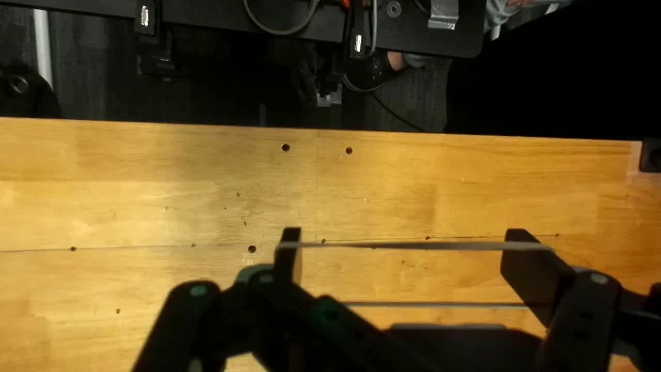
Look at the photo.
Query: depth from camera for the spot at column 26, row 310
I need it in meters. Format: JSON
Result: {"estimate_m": 0.435}
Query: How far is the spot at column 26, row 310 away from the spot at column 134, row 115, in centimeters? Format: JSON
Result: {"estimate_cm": 97.2}
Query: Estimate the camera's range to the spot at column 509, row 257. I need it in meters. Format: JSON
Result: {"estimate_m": 0.155}
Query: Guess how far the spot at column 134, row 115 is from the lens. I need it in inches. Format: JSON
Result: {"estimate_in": 50.0}
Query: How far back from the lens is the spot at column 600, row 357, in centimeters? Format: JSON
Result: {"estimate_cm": 7.7}
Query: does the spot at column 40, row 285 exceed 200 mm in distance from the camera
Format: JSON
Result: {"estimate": true}
